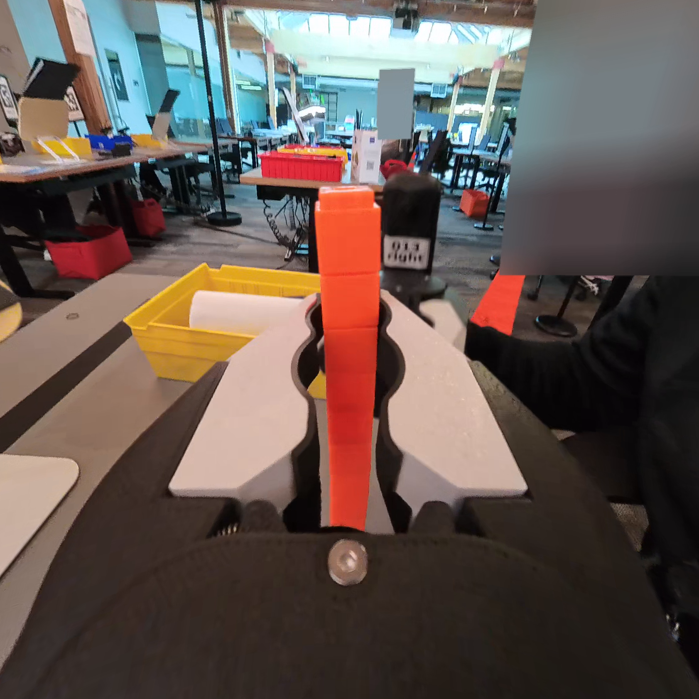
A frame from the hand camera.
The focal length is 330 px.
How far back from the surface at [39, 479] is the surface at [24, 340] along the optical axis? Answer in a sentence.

The surface at [24, 340] is farther from the camera than the surface at [39, 479] by 195 mm.

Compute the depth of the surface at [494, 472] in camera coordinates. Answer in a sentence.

The photo places the surface at [494, 472] at a depth of 67 mm.

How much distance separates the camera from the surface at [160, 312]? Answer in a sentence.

From where the picture was taken, the surface at [160, 312] is about 490 mm away.

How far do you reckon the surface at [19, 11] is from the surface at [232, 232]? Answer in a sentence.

The Euclidean distance from the surface at [19, 11] to the surface at [232, 232] measures 4734 mm.

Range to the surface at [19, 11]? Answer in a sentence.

The camera is separated from the surface at [19, 11] by 4237 mm.

